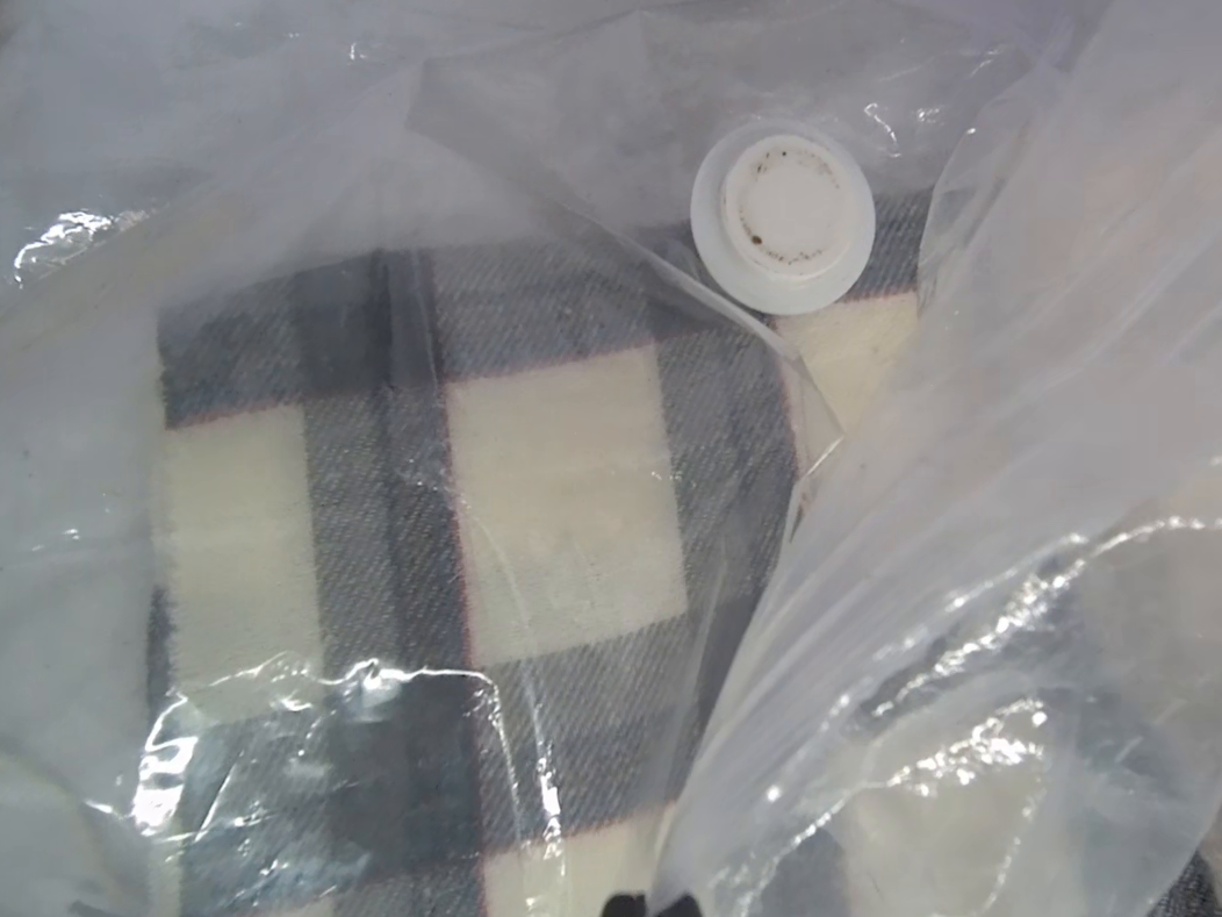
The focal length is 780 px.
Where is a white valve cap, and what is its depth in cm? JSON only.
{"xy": [781, 226], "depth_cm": 24.9}
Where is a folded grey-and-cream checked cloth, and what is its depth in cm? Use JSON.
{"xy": [479, 485], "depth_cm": 25.2}
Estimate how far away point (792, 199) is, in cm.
25.3
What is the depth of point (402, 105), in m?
0.287
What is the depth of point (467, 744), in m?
0.246
